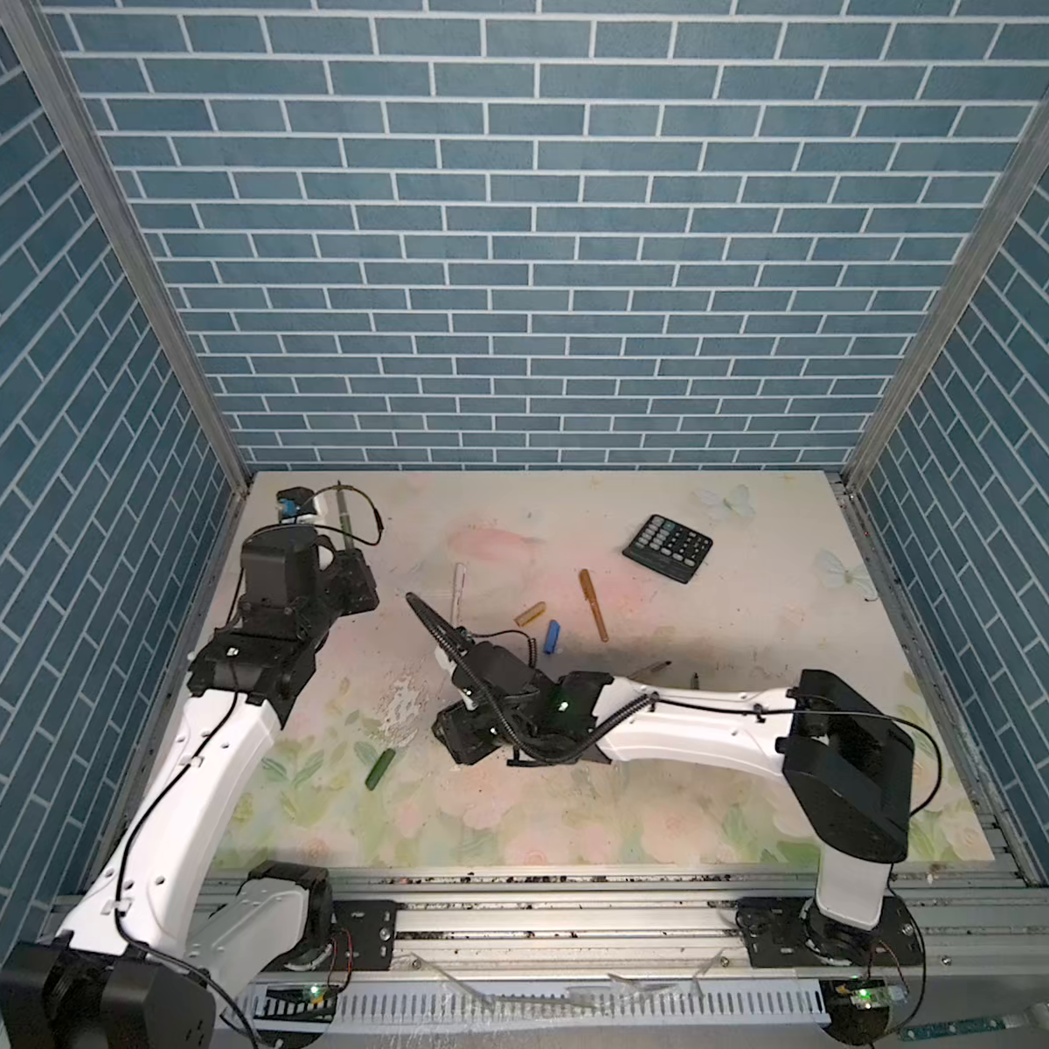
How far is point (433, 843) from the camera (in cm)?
82.4
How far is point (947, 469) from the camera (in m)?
1.01
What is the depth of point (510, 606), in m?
1.06
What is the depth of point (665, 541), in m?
1.12
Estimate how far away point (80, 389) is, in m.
0.82
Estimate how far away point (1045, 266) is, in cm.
82.3
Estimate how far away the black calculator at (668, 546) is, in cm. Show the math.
True span ≈ 11.6 cm
Edges: (637, 532), (700, 561)
Span in the image = √((700 - 637)² + (561 - 532)²) = 69 px
Focal length ≈ 640 px
Distance = focal length × true span / span in the image = 640 × 11.6 / 69 = 107.6 cm
